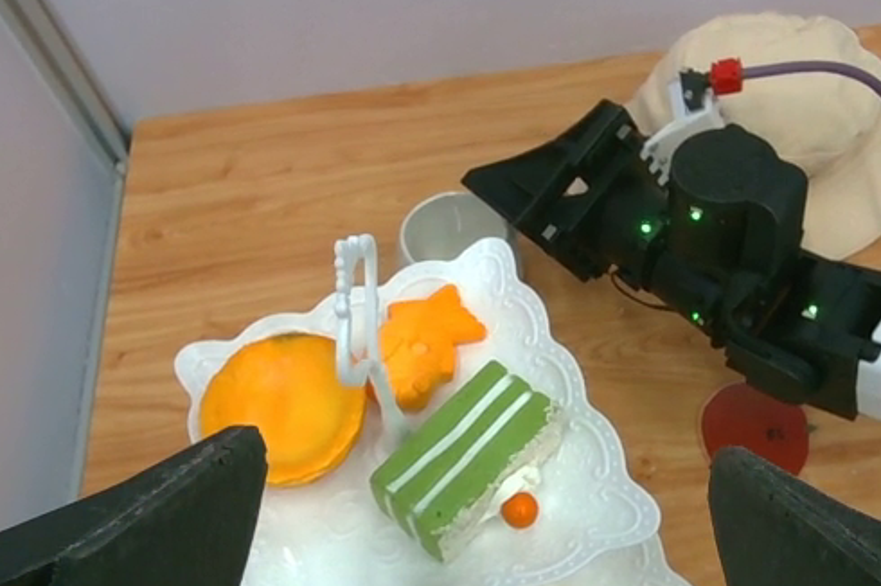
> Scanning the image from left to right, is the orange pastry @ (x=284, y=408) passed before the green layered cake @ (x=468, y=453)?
yes
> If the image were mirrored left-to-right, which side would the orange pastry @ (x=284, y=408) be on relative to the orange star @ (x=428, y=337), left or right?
right
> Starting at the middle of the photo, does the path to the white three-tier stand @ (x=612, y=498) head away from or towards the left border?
away from
